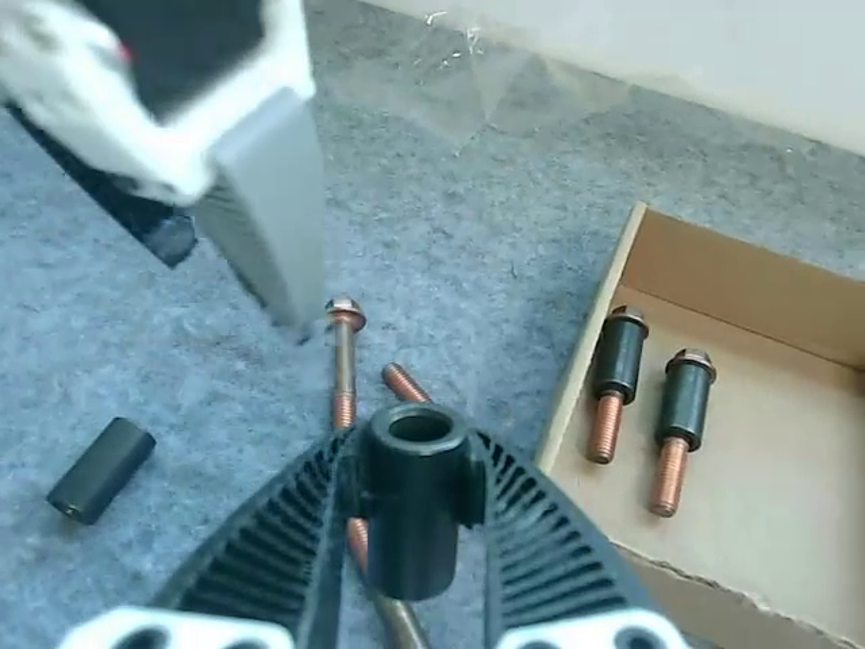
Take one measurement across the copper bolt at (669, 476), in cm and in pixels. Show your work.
Real span ~ 3.2 cm
Endpoints: (662, 515), (677, 437)
Span in the image = sqrt((677 - 662)**2 + (515 - 437)**2) = 79 px
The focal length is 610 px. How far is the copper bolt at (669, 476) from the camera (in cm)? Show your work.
Distance from the camera = focal length * real span / span in the image = 610 * 3.2 / 79 = 24.7 cm
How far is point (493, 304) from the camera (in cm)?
29.6
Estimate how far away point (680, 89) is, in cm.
43.3
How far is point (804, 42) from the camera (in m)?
0.384
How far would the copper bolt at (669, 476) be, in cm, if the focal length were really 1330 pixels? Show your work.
Distance from the camera = focal length * real span / span in the image = 1330 * 3.2 / 79 = 53.9 cm
